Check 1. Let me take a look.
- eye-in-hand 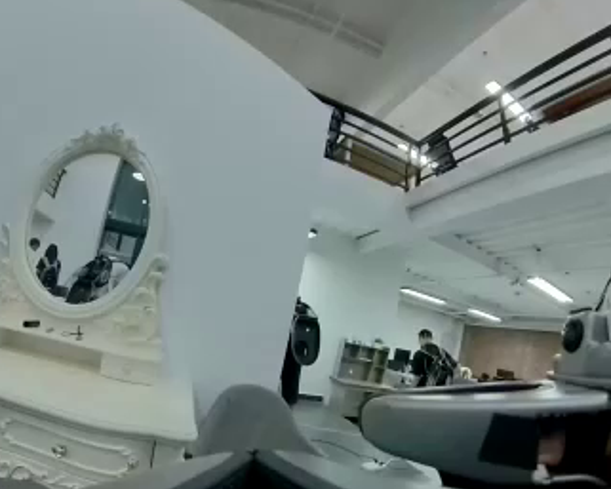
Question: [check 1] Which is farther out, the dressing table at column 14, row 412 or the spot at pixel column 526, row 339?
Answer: the spot at pixel column 526, row 339

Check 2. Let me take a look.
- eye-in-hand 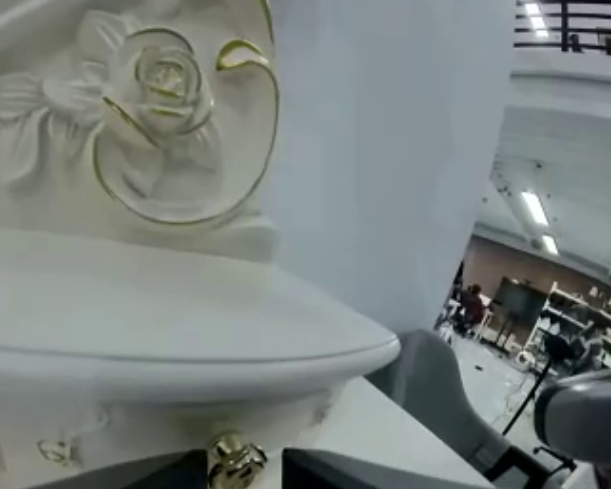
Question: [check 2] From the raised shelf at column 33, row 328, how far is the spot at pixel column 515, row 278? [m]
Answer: ~6.37 metres

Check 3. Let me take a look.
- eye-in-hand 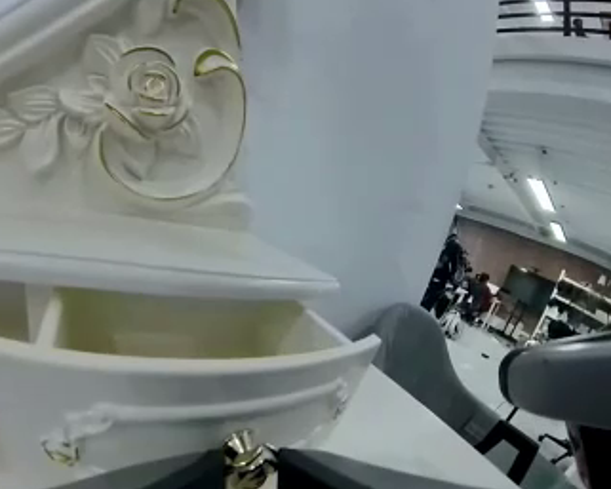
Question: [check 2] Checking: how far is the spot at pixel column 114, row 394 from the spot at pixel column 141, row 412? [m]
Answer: ~0.04 metres

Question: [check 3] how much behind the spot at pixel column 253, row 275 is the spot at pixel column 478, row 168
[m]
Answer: ~4.21 metres

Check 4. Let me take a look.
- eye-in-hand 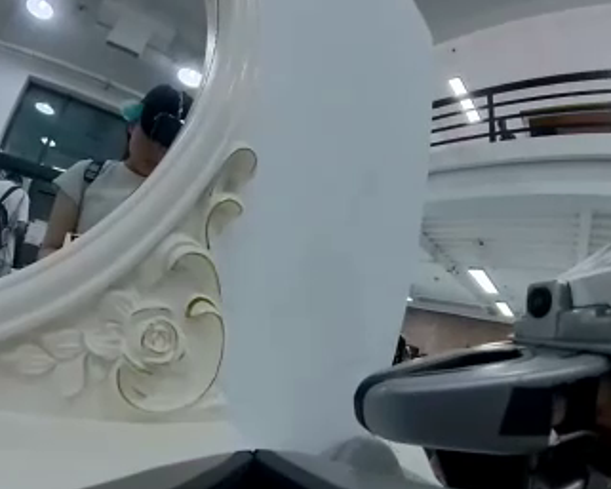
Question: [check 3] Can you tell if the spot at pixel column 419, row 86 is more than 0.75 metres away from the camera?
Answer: nope

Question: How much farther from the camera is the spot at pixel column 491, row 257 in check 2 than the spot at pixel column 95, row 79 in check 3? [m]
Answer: 5.17 metres

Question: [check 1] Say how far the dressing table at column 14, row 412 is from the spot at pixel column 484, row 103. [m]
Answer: ~4.24 metres

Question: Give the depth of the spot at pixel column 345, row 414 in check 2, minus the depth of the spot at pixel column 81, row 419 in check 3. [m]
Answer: 0.15 metres

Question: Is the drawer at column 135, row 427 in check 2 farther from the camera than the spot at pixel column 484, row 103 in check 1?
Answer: nope

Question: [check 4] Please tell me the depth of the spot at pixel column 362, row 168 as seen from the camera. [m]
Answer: ~0.57 metres

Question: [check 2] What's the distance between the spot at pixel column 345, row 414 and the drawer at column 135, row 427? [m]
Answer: ~0.18 metres

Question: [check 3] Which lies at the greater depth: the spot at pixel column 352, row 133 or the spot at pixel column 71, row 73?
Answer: the spot at pixel column 352, row 133

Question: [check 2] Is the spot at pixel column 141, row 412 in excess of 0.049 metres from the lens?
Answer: yep

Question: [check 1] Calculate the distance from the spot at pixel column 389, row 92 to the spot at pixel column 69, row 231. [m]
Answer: ~4.00 metres

